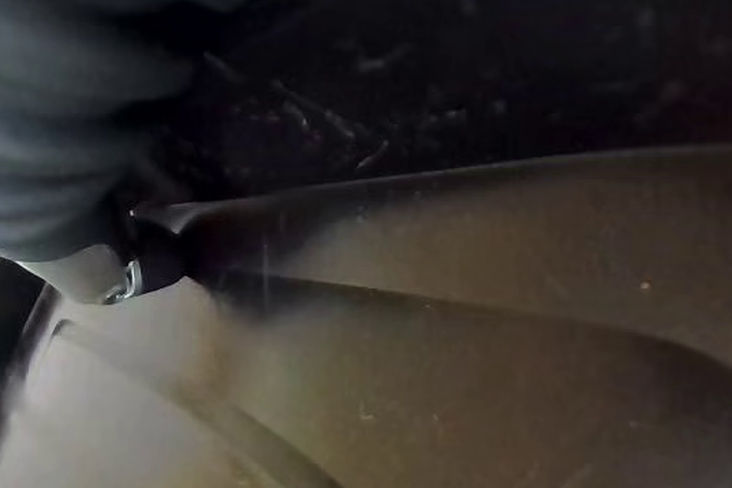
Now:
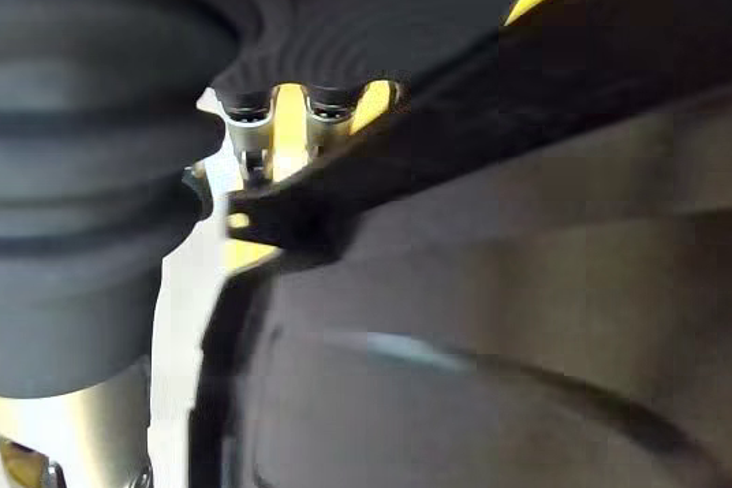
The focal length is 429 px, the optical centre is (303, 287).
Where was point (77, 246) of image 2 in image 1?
moved
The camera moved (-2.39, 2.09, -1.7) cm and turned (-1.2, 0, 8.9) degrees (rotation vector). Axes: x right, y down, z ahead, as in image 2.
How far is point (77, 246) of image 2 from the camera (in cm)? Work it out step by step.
In image 1: it moved, so can't triangulate
Estimated depth ~ 8.3 cm
